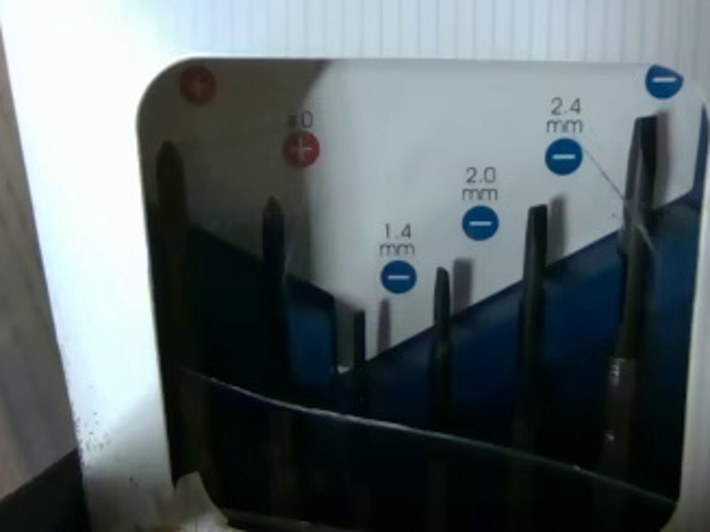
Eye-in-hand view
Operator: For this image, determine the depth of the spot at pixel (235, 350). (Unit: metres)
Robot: The camera is 0.077 m from the spot at pixel (235, 350).
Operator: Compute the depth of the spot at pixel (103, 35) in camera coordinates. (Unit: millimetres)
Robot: About 62 mm.
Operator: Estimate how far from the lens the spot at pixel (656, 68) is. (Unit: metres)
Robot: About 0.063 m from the camera.
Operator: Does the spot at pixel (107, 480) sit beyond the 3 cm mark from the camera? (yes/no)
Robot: yes
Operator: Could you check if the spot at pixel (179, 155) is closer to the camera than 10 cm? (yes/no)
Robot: yes
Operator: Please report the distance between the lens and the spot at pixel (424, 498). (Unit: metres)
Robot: Approximately 0.076 m.
